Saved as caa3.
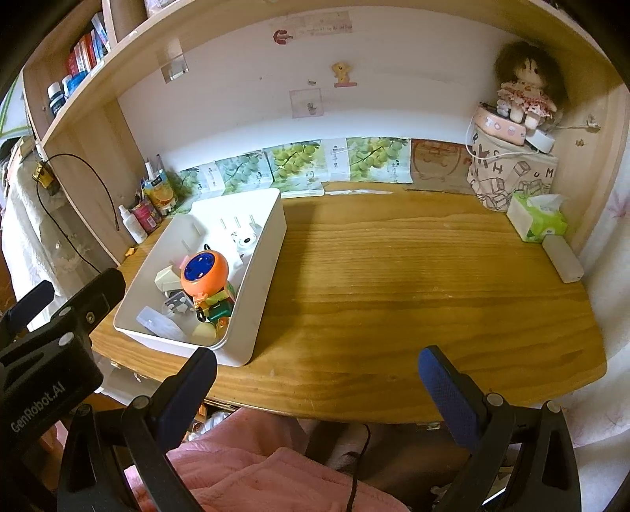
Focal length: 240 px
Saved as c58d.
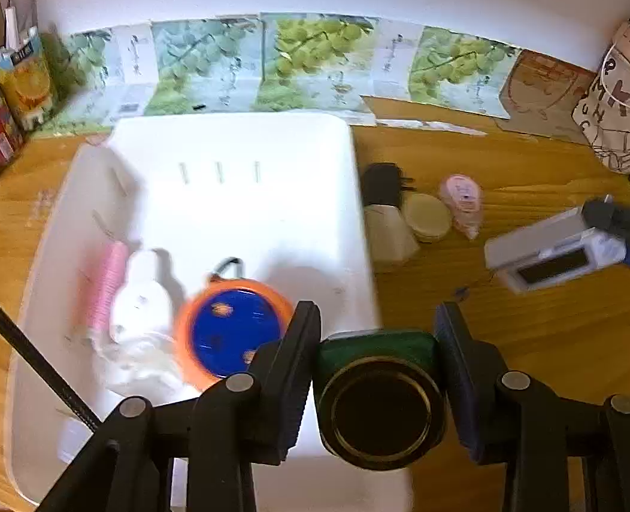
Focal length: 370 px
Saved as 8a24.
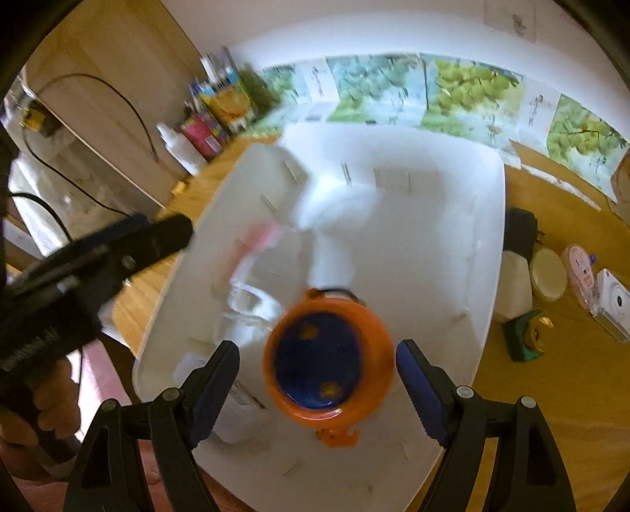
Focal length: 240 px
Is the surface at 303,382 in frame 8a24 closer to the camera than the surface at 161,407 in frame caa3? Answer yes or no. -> No.
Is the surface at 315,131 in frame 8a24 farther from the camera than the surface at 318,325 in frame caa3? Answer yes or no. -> No.
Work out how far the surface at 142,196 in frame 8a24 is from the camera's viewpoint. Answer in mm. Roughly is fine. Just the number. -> 394
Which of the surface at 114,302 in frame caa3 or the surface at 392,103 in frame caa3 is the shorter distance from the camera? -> surface at 114,302 in frame caa3
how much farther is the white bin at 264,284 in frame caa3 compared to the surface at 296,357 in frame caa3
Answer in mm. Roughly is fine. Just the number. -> 49
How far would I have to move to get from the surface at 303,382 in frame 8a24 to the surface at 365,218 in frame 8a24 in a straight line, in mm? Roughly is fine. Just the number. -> 184
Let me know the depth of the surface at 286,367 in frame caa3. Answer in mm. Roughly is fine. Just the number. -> 305
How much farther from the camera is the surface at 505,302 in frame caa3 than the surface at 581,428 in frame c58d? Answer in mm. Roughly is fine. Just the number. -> 244
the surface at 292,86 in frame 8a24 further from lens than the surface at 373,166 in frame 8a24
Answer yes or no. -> Yes.
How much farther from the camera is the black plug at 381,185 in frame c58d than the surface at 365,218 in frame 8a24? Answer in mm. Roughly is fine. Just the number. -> 96
